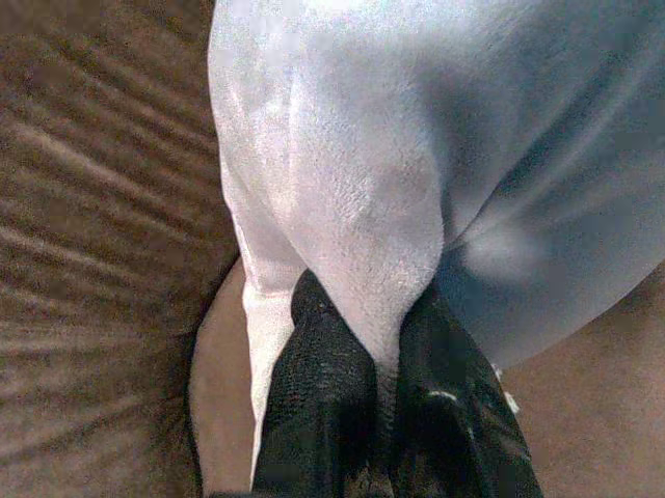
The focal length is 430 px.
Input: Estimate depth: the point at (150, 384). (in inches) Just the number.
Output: 20.3
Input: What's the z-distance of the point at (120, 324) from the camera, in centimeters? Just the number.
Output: 48.9
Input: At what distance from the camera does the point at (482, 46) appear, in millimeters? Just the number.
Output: 61
